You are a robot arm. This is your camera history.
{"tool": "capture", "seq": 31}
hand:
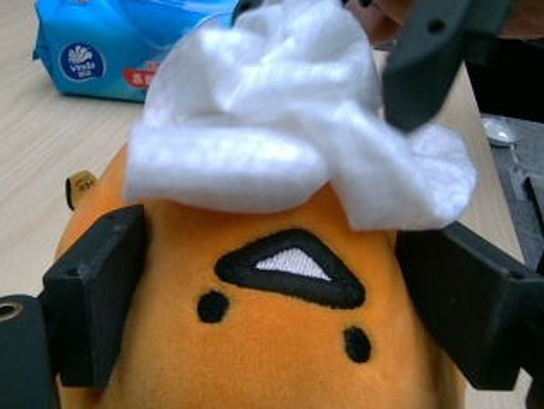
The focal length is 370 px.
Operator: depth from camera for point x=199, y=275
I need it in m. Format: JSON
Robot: {"value_m": 0.076}
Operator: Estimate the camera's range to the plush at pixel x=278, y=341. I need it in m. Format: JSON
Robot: {"value_m": 0.069}
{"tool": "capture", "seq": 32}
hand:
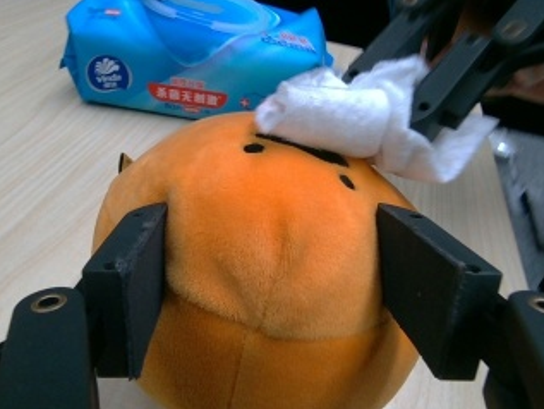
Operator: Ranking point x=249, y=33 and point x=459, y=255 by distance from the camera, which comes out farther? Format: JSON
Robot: {"value": "point x=249, y=33"}
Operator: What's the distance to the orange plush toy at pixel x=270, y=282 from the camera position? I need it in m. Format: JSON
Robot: {"value_m": 0.078}
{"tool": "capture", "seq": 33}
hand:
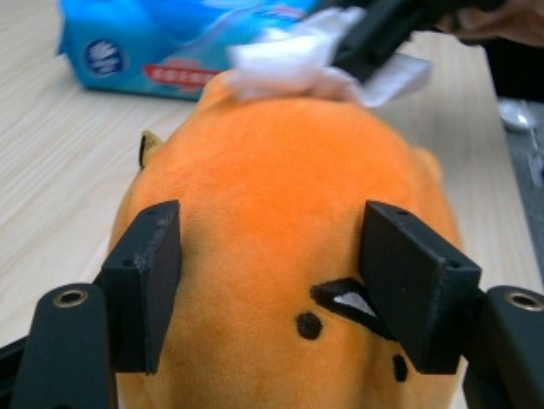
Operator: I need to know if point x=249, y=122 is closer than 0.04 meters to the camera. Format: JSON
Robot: {"value": false}
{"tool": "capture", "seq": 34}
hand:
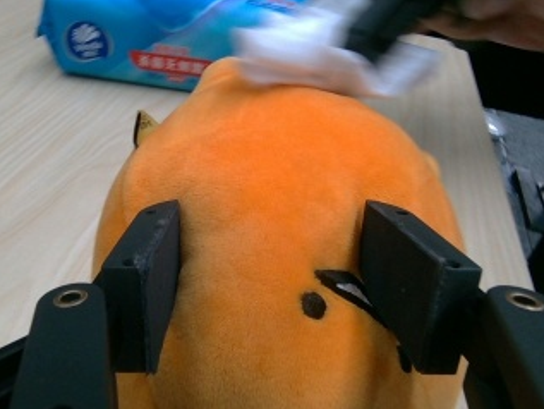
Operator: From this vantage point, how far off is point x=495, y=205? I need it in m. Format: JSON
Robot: {"value_m": 0.247}
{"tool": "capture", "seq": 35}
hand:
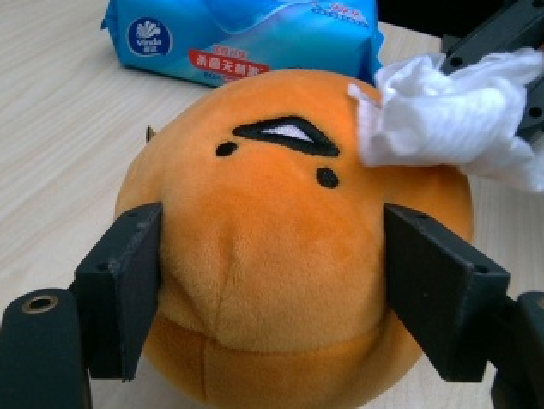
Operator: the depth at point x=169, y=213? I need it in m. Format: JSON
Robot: {"value_m": 0.084}
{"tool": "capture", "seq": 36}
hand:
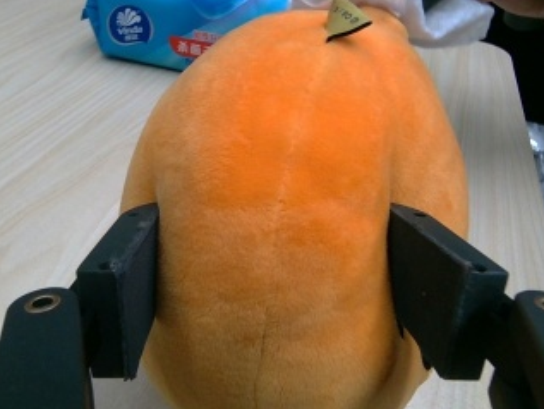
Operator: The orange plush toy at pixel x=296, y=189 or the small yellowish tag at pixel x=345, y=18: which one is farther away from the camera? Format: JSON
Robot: {"value": "small yellowish tag"}
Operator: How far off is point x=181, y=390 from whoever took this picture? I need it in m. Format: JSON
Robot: {"value_m": 0.079}
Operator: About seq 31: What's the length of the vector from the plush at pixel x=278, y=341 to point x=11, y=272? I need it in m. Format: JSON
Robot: {"value_m": 0.164}
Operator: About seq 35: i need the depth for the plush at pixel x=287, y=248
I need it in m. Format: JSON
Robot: {"value_m": 0.077}
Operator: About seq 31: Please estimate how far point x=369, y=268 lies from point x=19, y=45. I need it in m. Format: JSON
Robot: {"value_m": 0.420}
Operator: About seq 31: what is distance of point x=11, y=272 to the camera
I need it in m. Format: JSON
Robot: {"value_m": 0.170}
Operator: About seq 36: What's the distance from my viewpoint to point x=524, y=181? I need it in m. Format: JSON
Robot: {"value_m": 0.261}
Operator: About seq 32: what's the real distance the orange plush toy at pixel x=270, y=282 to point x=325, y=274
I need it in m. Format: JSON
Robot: {"value_m": 0.012}
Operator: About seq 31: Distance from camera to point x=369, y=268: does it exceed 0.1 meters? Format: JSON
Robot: {"value": false}
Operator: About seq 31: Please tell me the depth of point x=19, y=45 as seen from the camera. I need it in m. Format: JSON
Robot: {"value_m": 0.349}
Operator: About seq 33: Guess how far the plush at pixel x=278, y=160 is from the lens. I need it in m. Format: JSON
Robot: {"value_m": 0.102}
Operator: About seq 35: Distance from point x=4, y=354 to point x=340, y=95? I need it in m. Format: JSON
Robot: {"value_m": 0.092}
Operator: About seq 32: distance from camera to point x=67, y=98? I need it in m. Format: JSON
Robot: {"value_m": 0.298}
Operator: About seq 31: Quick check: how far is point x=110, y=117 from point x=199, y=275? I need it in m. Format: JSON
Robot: {"value_m": 0.238}
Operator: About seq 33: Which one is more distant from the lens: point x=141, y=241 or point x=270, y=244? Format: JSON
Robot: {"value": "point x=270, y=244"}
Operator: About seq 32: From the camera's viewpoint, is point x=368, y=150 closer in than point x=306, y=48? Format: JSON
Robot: {"value": true}
